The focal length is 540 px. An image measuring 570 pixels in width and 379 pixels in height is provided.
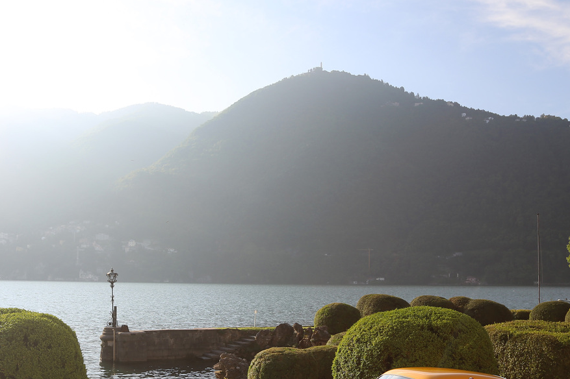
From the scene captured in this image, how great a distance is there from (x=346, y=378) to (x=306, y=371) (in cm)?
779

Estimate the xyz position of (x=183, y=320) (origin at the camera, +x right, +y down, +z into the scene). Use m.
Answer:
(-10.74, 13.94, 55.43)

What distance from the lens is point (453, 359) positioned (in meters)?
10.3

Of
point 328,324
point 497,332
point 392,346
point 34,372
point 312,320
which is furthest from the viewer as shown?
point 312,320

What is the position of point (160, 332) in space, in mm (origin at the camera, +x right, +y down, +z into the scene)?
(-8544, 9875, 35846)

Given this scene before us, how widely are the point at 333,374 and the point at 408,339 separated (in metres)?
1.91

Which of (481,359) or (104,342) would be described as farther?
(104,342)

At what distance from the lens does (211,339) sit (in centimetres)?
3644

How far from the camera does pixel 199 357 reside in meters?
35.5

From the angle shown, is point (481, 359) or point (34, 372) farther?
point (481, 359)

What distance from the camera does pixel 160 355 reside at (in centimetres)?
3523

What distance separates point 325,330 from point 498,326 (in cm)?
1663

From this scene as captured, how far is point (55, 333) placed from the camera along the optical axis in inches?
293

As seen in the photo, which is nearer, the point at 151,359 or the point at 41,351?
the point at 41,351

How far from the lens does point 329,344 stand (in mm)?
21051

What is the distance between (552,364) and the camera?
12115 millimetres

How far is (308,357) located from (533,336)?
794cm

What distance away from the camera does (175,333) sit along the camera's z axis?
35.9m

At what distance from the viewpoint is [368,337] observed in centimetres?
1075

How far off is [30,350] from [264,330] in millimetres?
30230

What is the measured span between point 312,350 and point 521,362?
317 inches

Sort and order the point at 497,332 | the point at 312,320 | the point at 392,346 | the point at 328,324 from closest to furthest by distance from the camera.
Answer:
the point at 392,346 < the point at 497,332 < the point at 328,324 < the point at 312,320

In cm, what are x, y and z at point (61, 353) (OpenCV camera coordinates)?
(-324, 239, 738)
